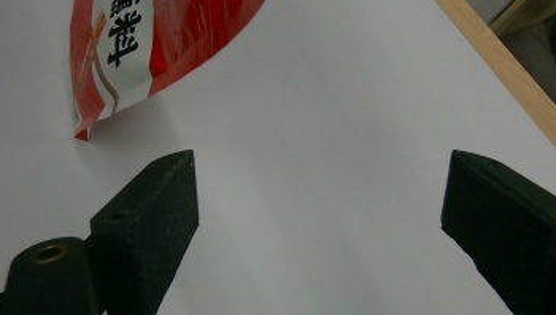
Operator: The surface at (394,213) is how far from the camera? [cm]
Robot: I'd estimate 27.1 cm.
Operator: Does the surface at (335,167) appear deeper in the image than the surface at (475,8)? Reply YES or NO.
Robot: NO
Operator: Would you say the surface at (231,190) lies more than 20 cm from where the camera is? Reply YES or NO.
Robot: YES
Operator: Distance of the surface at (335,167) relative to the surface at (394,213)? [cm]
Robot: 5.9 cm
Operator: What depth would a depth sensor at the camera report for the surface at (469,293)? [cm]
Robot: It's 25.7 cm away.
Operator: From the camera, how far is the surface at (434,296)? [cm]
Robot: Around 25.0 cm.
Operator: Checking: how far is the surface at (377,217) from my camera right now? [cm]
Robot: That's 26.7 cm.
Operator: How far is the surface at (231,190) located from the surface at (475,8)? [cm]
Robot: Roughly 150.0 cm.
